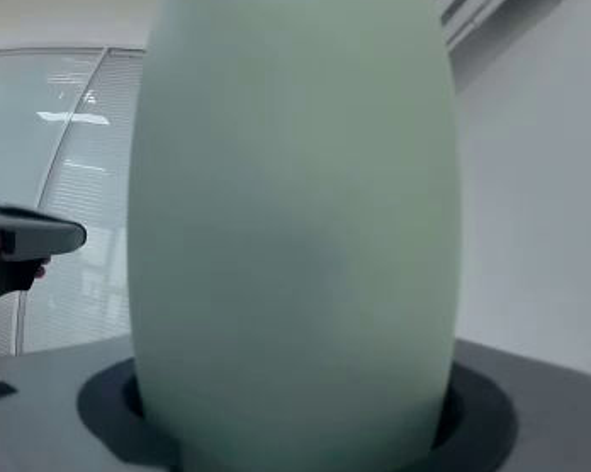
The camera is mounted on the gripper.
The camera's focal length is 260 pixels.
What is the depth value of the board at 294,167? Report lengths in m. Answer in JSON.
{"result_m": 0.053}
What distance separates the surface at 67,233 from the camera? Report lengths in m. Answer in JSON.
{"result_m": 0.196}
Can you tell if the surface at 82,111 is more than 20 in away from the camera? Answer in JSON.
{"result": true}
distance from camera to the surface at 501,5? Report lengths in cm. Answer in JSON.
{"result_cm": 117.1}
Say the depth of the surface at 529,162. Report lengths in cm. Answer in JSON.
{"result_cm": 118.6}
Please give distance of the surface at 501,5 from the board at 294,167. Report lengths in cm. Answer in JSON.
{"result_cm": 262.0}
